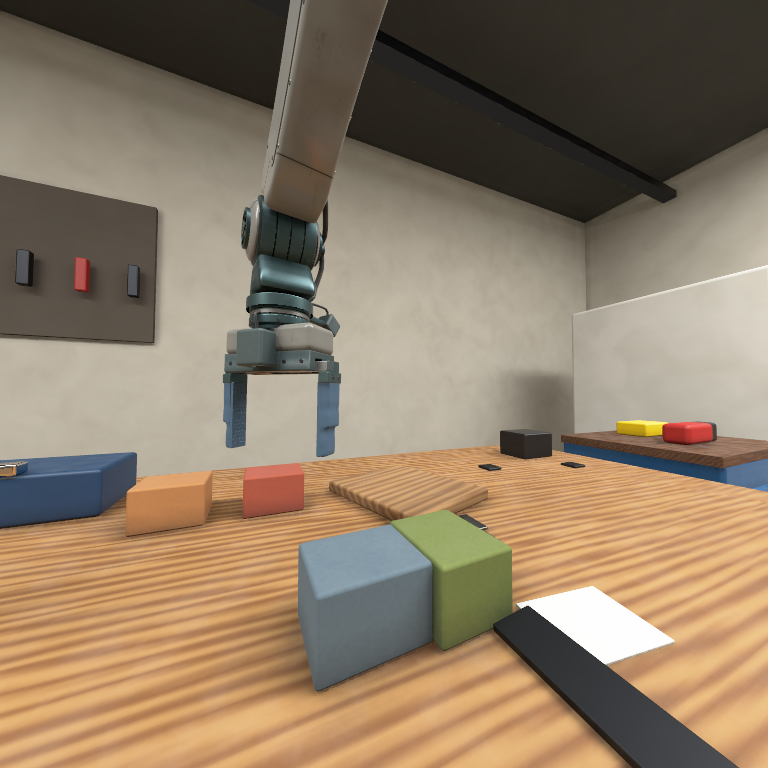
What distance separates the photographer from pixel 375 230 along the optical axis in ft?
9.40

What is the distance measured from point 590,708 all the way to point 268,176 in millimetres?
499

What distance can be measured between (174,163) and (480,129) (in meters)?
2.65

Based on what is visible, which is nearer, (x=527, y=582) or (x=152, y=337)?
(x=527, y=582)

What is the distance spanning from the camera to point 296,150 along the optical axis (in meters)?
0.24

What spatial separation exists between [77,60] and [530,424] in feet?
16.75

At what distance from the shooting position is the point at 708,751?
0.587 feet

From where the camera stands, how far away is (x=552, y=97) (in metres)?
2.40

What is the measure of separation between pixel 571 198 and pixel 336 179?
9.823 ft

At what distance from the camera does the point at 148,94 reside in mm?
2163

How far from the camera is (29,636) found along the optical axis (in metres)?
0.28

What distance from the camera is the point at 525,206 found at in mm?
3708

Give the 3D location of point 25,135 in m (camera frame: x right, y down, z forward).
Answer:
(-2.352, -1.630, 1.893)

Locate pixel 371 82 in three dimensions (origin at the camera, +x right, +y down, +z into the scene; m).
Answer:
(-0.099, -2.394, 2.291)

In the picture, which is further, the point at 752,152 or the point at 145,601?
the point at 752,152

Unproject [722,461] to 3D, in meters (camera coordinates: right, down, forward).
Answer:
(1.199, 0.275, 1.022)

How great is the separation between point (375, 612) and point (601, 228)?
531.6cm

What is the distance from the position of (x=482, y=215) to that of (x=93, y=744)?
4155 mm

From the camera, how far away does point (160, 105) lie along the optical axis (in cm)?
219.1

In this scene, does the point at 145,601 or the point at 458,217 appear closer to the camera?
the point at 145,601

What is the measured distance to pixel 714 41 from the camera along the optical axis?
202.0cm

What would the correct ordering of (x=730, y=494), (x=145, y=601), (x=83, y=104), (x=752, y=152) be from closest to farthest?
(x=145, y=601) → (x=730, y=494) → (x=83, y=104) → (x=752, y=152)

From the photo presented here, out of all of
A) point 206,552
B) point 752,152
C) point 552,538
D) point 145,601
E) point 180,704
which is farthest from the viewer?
point 752,152
